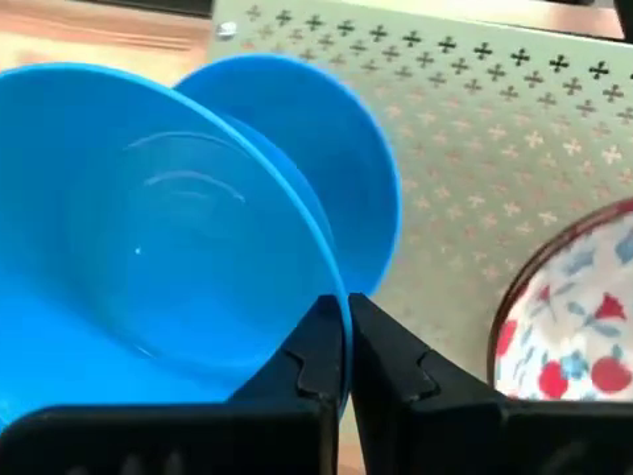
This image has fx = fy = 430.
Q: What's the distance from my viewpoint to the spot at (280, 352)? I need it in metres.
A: 0.072 metres
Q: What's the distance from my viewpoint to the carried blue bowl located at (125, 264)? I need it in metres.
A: 0.143 metres
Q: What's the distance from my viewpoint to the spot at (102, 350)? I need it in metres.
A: 0.145 metres
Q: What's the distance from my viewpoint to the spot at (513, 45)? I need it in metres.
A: 0.188 metres
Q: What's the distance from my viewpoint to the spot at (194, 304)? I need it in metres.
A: 0.144 metres
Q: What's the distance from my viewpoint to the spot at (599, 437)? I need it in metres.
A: 0.036 metres
